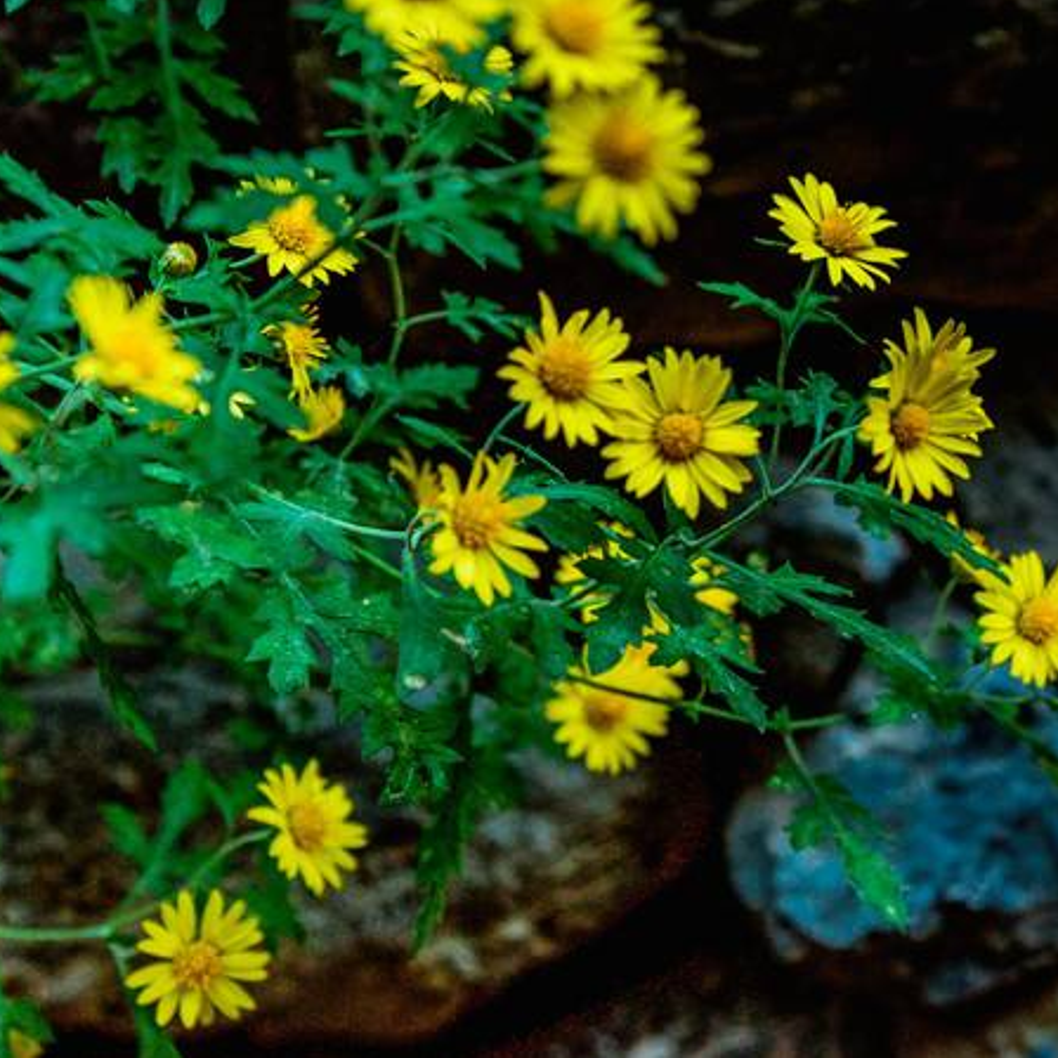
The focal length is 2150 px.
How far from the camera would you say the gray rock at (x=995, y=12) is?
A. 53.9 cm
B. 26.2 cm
A
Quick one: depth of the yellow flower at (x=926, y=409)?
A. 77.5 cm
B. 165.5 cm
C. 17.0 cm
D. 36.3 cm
D
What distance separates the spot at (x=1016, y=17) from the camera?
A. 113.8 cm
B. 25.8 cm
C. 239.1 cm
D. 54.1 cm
D
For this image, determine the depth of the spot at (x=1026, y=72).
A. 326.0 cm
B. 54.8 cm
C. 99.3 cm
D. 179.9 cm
B
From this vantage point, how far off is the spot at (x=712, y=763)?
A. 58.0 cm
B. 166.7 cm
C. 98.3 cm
A
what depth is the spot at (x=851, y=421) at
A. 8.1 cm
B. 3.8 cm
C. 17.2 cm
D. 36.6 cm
D
